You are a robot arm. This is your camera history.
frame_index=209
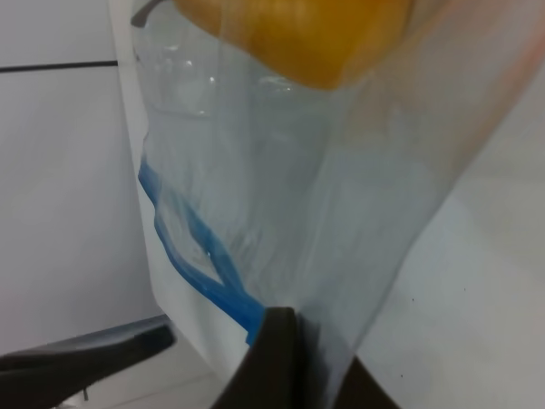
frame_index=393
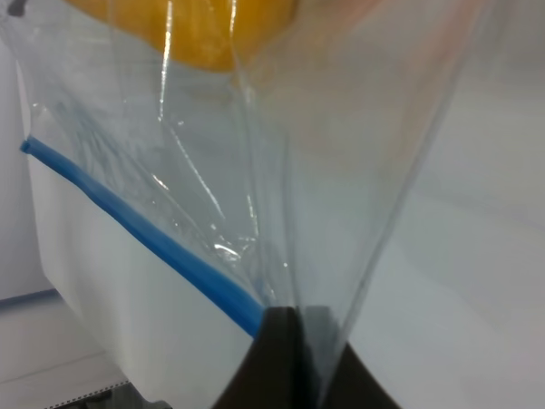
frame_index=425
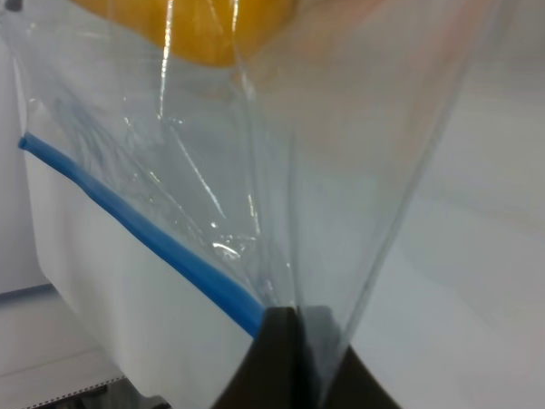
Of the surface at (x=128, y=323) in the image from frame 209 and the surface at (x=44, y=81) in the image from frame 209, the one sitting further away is the surface at (x=128, y=323) in the image from frame 209.
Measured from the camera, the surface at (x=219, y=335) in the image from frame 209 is 0.501 m away.
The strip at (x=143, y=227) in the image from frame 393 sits 0.388 m from the camera.
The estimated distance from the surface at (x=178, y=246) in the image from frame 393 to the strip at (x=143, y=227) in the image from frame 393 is 0.052 m.
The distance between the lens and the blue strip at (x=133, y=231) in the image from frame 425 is 0.399 m.
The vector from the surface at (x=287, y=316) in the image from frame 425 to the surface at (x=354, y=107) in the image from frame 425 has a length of 0.118 m.
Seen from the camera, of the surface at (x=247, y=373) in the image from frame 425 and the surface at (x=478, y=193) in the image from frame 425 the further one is the surface at (x=478, y=193) in the image from frame 425.
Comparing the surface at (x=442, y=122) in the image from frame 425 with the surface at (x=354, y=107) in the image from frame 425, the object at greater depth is the surface at (x=354, y=107) in the image from frame 425.
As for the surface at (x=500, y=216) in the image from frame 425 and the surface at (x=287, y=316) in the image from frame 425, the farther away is the surface at (x=500, y=216) in the image from frame 425.
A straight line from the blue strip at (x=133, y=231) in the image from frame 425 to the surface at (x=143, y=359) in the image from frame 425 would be 0.108 m long.
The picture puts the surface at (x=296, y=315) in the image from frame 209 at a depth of 0.110 m.
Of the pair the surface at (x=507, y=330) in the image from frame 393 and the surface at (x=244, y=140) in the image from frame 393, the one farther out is the surface at (x=244, y=140) in the image from frame 393.
